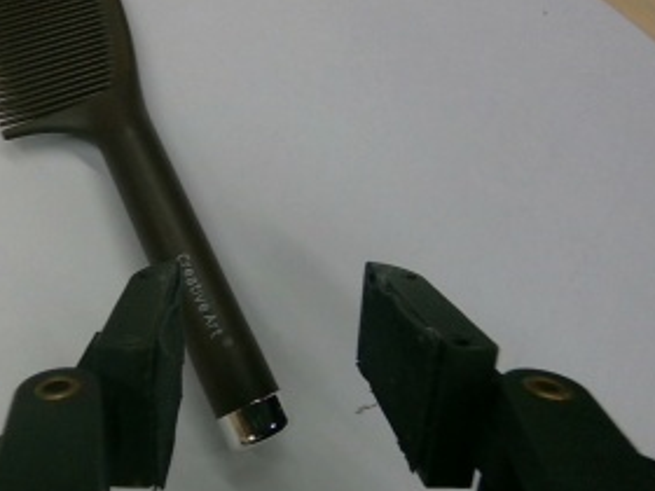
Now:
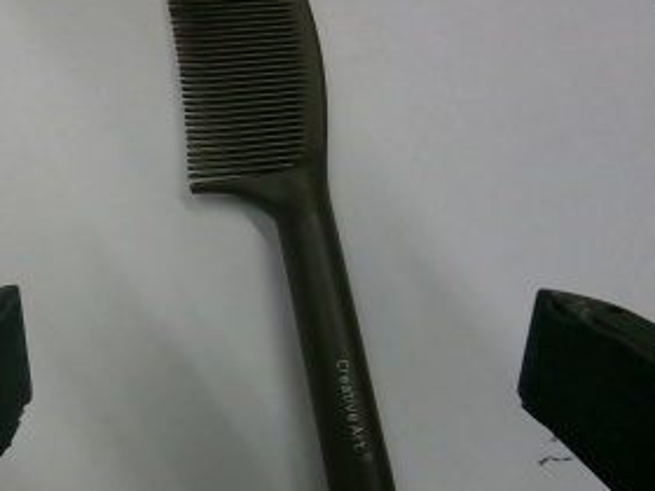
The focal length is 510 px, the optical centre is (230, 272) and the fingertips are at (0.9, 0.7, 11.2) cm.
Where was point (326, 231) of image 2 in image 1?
[145, 141]
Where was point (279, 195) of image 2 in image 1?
[94, 120]
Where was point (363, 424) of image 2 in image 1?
[217, 311]
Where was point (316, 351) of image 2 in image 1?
[157, 248]
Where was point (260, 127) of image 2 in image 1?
[64, 65]
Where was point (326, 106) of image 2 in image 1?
[129, 34]
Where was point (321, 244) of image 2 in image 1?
[140, 151]
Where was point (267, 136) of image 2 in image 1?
[73, 72]
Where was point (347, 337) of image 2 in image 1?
[184, 232]
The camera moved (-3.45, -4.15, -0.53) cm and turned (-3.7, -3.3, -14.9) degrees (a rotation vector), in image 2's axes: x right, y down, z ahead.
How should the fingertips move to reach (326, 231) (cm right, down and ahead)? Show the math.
Match in image 1: (145, 141)
Lens distortion: small
Without the rotation = (145, 141) rotated by (3.7, 3.3, 14.9) degrees = (214, 92)
Disparity in y = 92 - 231 = -139 px
Pixels from centre = 92 - 272 = -180 px
Depth = (focal length * move down - pixels from centre * move ahead) / disparity = (510 * (-4.15) - (-180) * (-0.53)) / (-139) = (-2116.5 - 95.4) / (-139) = -2211.9 / (-139) = 15.9 cm
Right of the camera = (x - centre x) * depth / focal length = (326 - 230) * 15.9 / 510 = 3.0 cm
Down from the camera = (y - centre y) * depth / focal length = (231 - 272) * 15.9 / 510 = -1.3 cm
From the fingertips = (right, down, depth) - fingertips = (3.0, -1.3, 15.9) - (0.9, 0.7, 11.2) = (2.1, -2.0, 4.7) cm
Would the fingertips close on that exact spot? no
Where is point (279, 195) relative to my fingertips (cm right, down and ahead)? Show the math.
Match in image 1: (94, 120)
Lens distortion: small
Without the rotation = (94, 120) rotated by (3.7, 3.3, 14.9) degrees = (170, 59)
Disparity in y = 59 - 195 = -136 px
Pixels from centre = 59 - 272 = -213 px
Depth = (focal length * move down - pixels from centre * move ahead) / disparity = (510 * (-4.15) - (-213) * (-0.53)) / (-136) = (-2116.5 - 112.89) / (-136) = -2229.39 / (-136) = 16.4 cm
Right of the camera = (x - centre x) * depth / focal length = (279 - 230) * 16.4 / 510 = 1.6 cm
Down from the camera = (y - centre y) * depth / focal length = (195 - 272) * 16.4 / 510 = -2.5 cm
From the fingertips = (right, down, depth) - fingertips = (1.6, -2.5, 16.4) - (0.9, 0.7, 11.2) = (0.7, -3.2, 5.2) cm
Would the fingertips close on that exact spot? no
